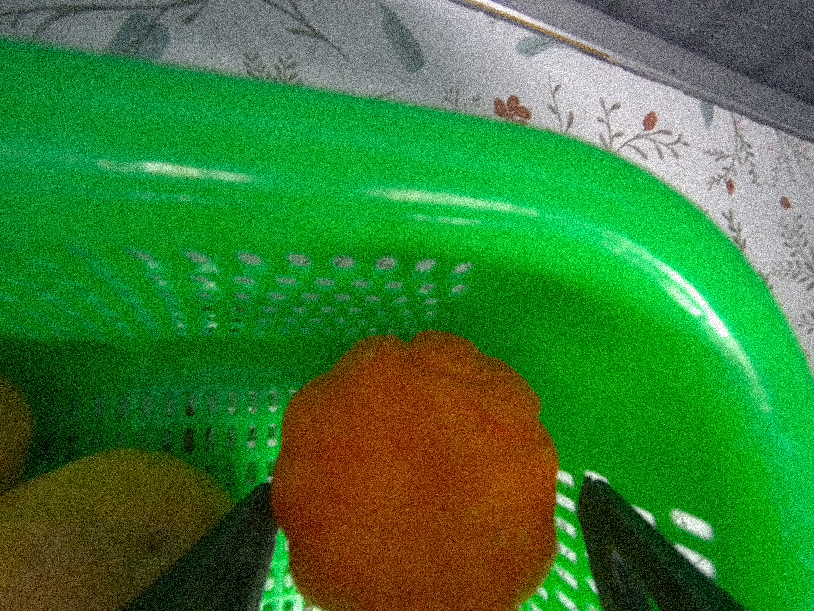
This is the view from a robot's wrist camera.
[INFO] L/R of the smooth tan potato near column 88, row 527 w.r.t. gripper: left
